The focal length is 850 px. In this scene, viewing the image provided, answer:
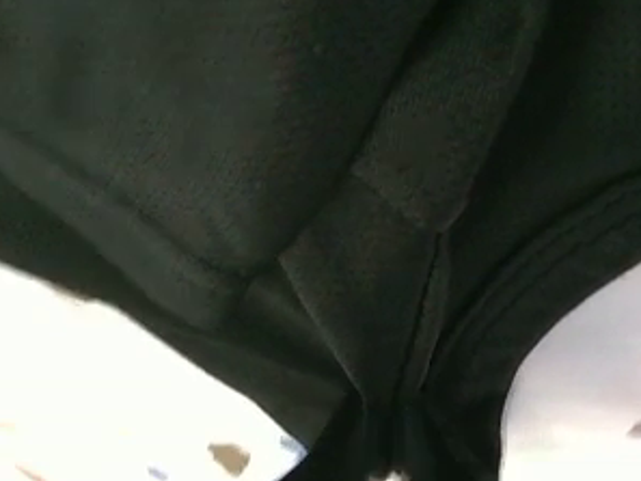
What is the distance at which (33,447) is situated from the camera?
235 millimetres

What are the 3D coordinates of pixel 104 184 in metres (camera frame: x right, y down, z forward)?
(-0.030, -0.008, 0.123)

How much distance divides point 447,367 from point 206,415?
0.075 metres

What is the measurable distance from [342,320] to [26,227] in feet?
0.187

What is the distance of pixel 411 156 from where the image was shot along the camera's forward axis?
9.9 cm

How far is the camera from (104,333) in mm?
176

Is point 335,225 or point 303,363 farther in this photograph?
point 303,363

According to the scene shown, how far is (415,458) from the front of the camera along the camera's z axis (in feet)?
0.352

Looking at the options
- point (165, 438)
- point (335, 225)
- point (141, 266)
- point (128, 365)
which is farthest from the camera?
point (165, 438)

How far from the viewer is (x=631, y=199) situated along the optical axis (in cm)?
10.1

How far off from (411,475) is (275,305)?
43 millimetres

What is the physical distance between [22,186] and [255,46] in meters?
0.059

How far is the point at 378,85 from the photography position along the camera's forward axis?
93 millimetres

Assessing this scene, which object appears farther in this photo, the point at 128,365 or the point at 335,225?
the point at 128,365

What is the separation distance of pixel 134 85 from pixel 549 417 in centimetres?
9.1

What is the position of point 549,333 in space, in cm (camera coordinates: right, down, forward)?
(3.6, 1.5, 13.0)

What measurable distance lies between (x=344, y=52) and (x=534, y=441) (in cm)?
9.5

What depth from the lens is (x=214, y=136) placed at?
104mm

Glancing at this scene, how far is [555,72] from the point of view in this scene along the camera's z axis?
0.302 feet

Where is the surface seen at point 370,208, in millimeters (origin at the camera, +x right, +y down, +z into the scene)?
(6, -4, 107)

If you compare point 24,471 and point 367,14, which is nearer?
point 367,14

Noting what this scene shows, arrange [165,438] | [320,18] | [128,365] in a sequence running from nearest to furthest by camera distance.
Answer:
[320,18] → [128,365] → [165,438]

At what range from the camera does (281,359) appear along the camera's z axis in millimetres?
147
